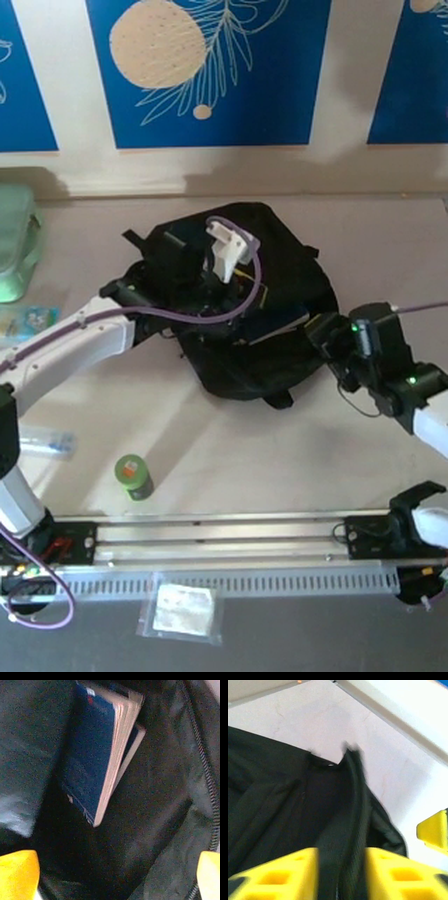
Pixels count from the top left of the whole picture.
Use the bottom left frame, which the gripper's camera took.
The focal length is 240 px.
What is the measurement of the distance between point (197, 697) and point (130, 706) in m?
0.06

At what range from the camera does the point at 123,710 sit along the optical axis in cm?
18.0

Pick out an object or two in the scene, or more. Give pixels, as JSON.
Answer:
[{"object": "dark blue book", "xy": [95, 768]}]

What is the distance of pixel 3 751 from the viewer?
0.13 m

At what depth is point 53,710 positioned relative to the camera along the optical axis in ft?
0.45

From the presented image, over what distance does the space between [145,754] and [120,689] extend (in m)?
0.06

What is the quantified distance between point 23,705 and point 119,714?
0.256 ft

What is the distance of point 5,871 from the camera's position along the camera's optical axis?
7.5 centimetres

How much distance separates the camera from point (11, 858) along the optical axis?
85 millimetres

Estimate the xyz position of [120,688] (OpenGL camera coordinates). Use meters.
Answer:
(0.009, 0.092, -0.206)

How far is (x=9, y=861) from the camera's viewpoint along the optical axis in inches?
3.27

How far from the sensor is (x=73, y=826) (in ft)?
0.90

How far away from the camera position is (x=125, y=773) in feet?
0.77

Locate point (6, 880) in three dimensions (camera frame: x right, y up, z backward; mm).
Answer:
(-31, -27, -72)

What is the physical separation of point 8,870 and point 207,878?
0.226 ft
